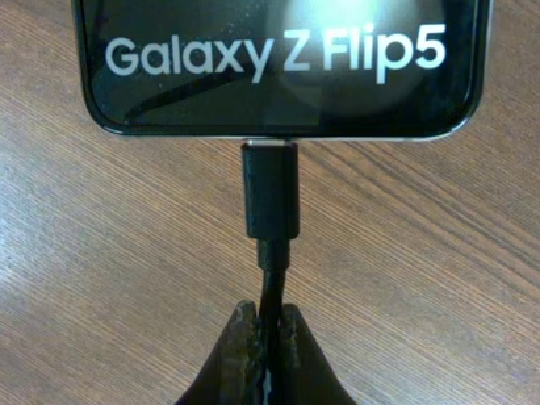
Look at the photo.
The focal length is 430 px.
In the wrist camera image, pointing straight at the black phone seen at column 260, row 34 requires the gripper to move up.
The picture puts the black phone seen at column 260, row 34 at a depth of 0.07 m.
